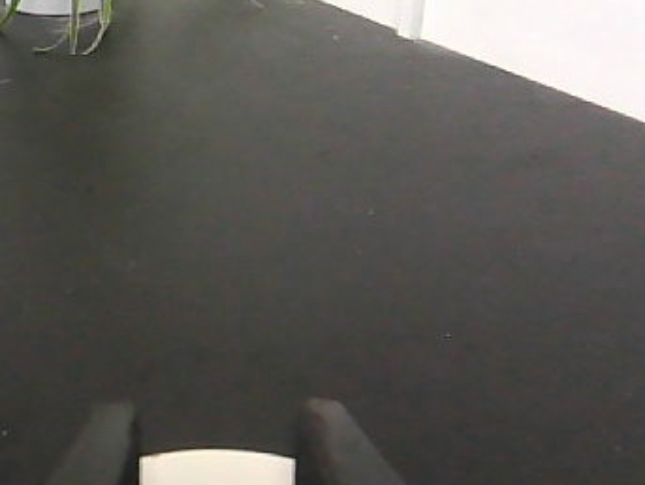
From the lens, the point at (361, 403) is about 52.3 centimetres away.
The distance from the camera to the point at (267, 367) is 54.4 centimetres.
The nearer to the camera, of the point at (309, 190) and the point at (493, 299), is the point at (493, 299).
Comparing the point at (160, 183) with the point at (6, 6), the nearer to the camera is the point at (160, 183).
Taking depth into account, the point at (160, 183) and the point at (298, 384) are 28.0 centimetres apart.
